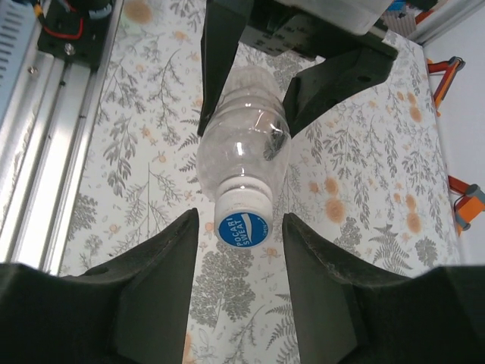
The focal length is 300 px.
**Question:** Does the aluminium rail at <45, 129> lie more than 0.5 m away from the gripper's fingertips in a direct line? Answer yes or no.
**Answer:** No.

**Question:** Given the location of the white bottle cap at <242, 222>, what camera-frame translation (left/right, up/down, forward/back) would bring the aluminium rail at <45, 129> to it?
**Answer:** Right by 0.233 m, down by 0.081 m, back by 0.202 m.

